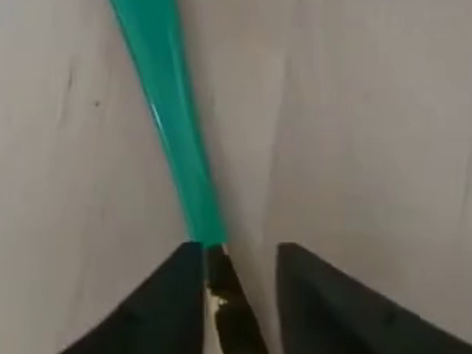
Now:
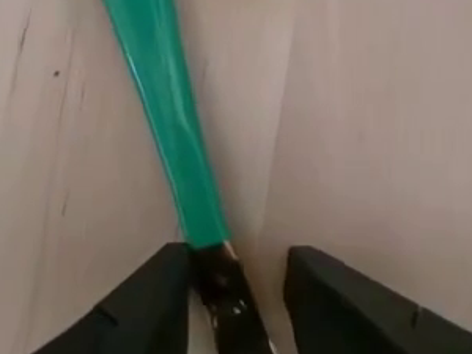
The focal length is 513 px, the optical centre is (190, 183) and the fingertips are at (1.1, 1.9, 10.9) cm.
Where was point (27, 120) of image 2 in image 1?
[75, 141]
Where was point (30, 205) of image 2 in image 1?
[77, 209]
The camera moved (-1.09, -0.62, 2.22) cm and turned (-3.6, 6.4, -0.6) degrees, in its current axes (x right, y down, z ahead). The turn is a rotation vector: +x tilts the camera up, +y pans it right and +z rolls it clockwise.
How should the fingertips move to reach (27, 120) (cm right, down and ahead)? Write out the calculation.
Match in image 1: (75, 141)
Lens distortion: small
With the camera's turn undone = (75, 141) rotated by (3.6, -6.4, 0.6) degrees = (13, 105)
Parallax in y = 105 - 120 = -15 px
Pixels from centre = 105 - 183 = -78 px
Depth = (focal length * move down - pixels from centre * move ahead) / parallax = (513 * (-0.62) - (-78) * 2.22) / (-15) = (-318.06 - (-173.16)) / (-15) = -144.9 / (-15) = 9.7 cm
Right of the camera = (x - centre x) * depth / focal length = (27 - 190) * 9.7 / 513 = -3.1 cm
Down from the camera = (y - centre y) * depth / focal length = (120 - 183) * 9.7 / 513 = -1.2 cm
From the fingertips = (right, down, depth) - fingertips = (-3.1, -1.2, 9.7) - (1.1, 1.9, 10.9) = (-4.2, -3.1, -1.2) cm
Is that point where the fingertips would close? no
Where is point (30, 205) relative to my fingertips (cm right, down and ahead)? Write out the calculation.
Match in image 1: (77, 209)
Lens distortion: small
With the camera's turn undone = (77, 209) rotated by (3.6, -6.4, 0.6) degrees = (15, 175)
Parallax in y = 175 - 205 = -30 px
Pixels from centre = 175 - 183 = -8 px
Depth = (focal length * move down - pixels from centre * move ahead) / parallax = (513 * (-0.62) - (-8) * 2.22) / (-30) = (-318.06 - (-17.76)) / (-30) = -300.3 / (-30) = 10.0 cm
Right of the camera = (x - centre x) * depth / focal length = (30 - 190) * 10.0 / 513 = -3.1 cm
Down from the camera = (y - centre y) * depth / focal length = (205 - 183) * 10.0 / 513 = 0.4 cm
From the fingertips = (right, down, depth) - fingertips = (-3.1, 0.4, 10.0) - (1.1, 1.9, 10.9) = (-4.2, -1.5, -0.9) cm
Is that point where the fingertips would close? maybe
